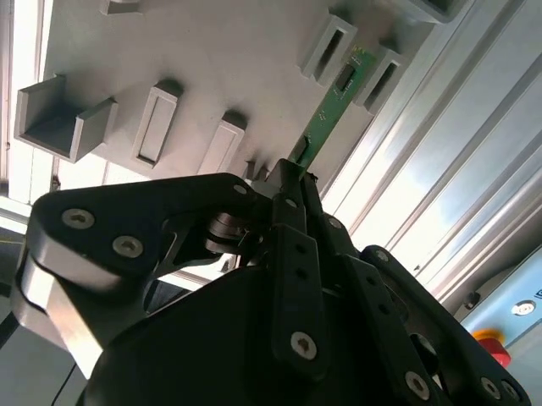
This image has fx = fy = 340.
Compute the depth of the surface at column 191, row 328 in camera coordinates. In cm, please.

Approximately 6.5 cm

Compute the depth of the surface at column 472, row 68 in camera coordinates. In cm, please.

Approximately 21.3 cm

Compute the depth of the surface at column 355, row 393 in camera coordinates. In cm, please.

Approximately 6.7 cm

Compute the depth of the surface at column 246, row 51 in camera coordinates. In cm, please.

Approximately 20.7 cm

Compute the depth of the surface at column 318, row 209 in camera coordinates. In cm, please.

Approximately 13.8 cm

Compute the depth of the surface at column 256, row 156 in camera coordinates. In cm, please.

Approximately 24.4 cm

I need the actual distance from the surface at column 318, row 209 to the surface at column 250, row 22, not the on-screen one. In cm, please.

Approximately 13.0 cm

